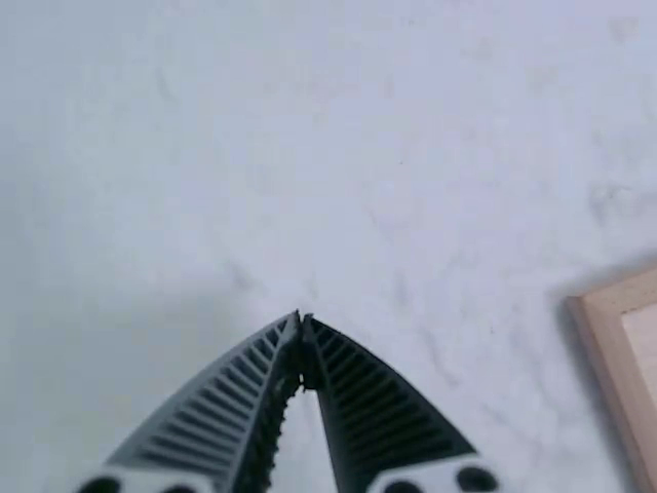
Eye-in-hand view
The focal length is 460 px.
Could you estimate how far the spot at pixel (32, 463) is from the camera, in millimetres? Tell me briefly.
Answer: The estimated depth of the spot at pixel (32, 463) from the camera is 151 millimetres.
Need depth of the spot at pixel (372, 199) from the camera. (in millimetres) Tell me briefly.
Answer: In camera coordinates, the spot at pixel (372, 199) has a depth of 152 millimetres.
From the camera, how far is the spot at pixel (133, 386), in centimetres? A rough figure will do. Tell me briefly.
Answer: The spot at pixel (133, 386) appears at a camera distance of 15 centimetres.
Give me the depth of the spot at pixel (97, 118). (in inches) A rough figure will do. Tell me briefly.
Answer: The depth of the spot at pixel (97, 118) is 6 inches.
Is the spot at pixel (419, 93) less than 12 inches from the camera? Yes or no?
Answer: Yes.
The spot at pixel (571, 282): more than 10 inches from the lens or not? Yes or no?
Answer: No.
